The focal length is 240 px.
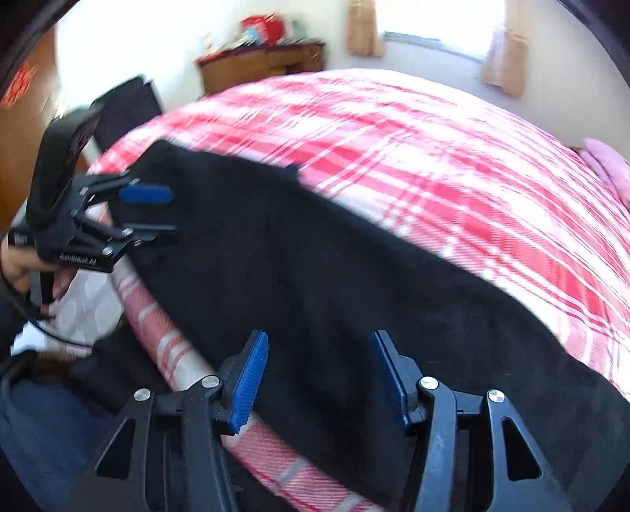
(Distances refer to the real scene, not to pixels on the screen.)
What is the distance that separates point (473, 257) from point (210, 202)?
227 millimetres

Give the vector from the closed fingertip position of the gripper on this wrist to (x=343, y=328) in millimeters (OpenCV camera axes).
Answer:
(14, -5, 1)

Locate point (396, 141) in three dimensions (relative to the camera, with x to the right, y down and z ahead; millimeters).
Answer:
(112, -180, 288)

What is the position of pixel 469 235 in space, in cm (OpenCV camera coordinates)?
(12.9, -3.0, 17.2)

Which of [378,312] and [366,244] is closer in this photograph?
[378,312]

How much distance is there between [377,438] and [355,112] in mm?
467

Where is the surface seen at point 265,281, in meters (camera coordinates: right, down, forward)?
(-0.032, 0.006, 0.152)

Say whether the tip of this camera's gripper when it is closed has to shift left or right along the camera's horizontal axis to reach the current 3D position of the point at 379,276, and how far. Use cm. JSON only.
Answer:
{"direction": "right", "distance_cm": 3.8}

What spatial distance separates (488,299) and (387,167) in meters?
0.176

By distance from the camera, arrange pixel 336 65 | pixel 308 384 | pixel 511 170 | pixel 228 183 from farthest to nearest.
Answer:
pixel 336 65, pixel 511 170, pixel 228 183, pixel 308 384

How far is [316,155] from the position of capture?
256 mm

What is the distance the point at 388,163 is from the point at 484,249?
0.145 meters

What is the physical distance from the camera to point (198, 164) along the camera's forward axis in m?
0.230

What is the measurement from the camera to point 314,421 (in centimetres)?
10.5

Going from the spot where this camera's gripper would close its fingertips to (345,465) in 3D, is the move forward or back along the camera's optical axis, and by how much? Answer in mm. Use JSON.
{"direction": "back", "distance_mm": 40}

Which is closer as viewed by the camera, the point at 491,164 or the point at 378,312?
the point at 378,312

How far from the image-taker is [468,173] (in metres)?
0.240

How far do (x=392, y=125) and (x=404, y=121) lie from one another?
4.3cm

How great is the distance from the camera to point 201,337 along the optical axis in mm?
138

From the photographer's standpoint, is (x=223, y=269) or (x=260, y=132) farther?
(x=260, y=132)

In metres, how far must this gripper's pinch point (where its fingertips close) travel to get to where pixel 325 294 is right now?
0.027

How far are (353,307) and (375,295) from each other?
0.60 inches

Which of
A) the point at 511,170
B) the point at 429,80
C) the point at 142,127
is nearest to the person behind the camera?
the point at 511,170

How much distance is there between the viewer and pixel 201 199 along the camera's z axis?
0.666ft

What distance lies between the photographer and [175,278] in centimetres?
16.3

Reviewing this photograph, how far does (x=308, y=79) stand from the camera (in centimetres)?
59.1

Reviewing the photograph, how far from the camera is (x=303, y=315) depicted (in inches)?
5.38
